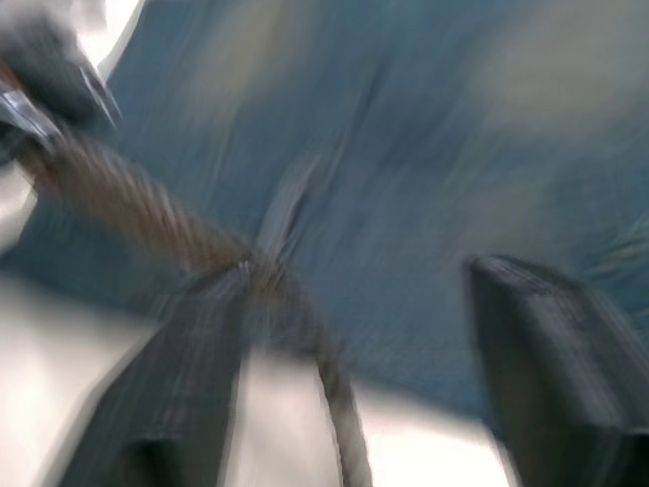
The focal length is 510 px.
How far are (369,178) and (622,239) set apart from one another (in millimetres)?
112

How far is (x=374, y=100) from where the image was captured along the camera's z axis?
0.271 m

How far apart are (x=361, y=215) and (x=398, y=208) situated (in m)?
0.017

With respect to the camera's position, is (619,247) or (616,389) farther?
(619,247)

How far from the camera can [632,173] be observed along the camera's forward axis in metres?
0.202

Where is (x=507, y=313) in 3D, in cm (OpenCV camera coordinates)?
(2.8, 1.1, 7.7)

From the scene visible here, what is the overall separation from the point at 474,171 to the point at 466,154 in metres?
0.011

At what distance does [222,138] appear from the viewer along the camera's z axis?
30.2 centimetres

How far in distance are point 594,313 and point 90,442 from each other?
0.068 metres

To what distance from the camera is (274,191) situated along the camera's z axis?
0.262 m

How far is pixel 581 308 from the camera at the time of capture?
0.069 meters

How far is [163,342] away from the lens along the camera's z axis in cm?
7.3

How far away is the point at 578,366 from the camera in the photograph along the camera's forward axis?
60mm

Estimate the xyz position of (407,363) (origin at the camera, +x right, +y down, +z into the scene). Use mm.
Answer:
(31, 45, 191)

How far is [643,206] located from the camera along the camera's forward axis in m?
0.192

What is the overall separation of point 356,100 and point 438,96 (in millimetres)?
45

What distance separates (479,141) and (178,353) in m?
0.200

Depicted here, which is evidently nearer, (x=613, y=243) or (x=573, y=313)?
(x=573, y=313)

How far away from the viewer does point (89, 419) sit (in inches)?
2.64

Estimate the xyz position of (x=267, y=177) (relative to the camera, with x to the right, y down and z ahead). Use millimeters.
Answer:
(-30, -35, 270)

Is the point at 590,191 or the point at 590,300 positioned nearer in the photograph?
the point at 590,300
